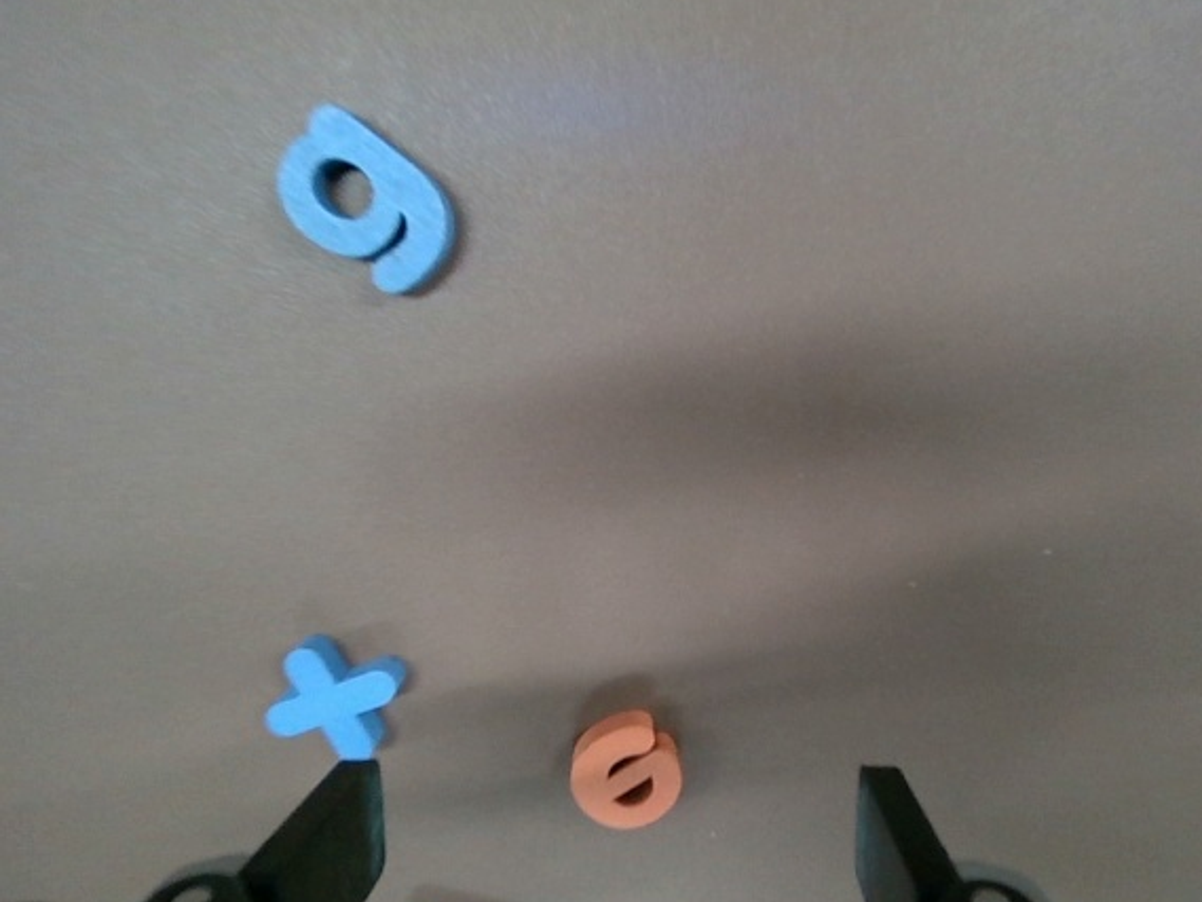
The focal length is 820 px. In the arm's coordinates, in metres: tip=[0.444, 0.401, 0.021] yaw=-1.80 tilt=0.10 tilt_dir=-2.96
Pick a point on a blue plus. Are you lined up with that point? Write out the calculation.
Blue plus: pixel (334, 696)
Spot straight below the gripper: (628, 727)
Offset right in the image: about -0.064 m
Offset up in the image: about 0.011 m
Image right, in the arm's axes = (cos(yaw), sin(yaw)) = (cos(-1.80), sin(-1.80)) = (-0.227, -0.974)
Image up, in the arm's axes = (-sin(yaw), cos(yaw)) = (0.974, -0.227)
Move = offset right * image right + offset up * image up = -0.064 * (-0.227, -0.974) + 0.011 * (0.974, -0.227) = (0.025, 0.060) m
New position = tip + move = (0.444, 0.401) + (0.025, 0.060) = (0.469, 0.461) m
Distance to move = sqrt(0.025^2 + 0.060^2) = 0.065 m
Lined up (within 0.02 m)? 0.065 >= 0.02, so no
